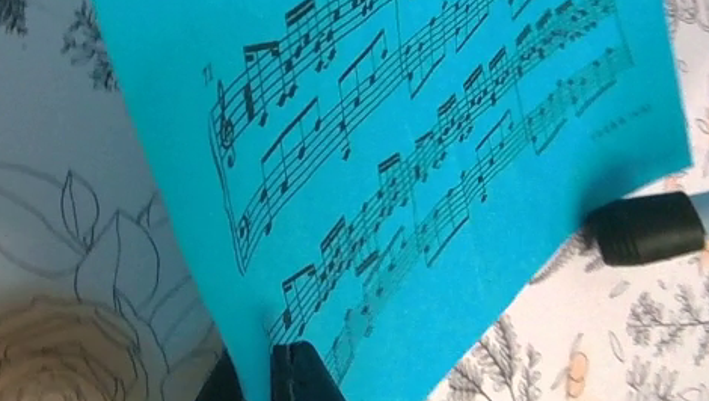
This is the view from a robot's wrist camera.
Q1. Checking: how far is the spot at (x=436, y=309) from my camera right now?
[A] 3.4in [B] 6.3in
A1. B

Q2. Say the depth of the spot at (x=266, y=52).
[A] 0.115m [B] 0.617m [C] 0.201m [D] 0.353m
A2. A

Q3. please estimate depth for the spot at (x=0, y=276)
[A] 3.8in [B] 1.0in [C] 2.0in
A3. A

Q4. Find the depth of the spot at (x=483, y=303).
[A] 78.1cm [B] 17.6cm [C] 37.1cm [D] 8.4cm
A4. B

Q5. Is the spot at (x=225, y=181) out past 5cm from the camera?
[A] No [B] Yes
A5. B

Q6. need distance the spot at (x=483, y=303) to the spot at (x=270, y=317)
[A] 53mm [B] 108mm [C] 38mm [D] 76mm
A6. D

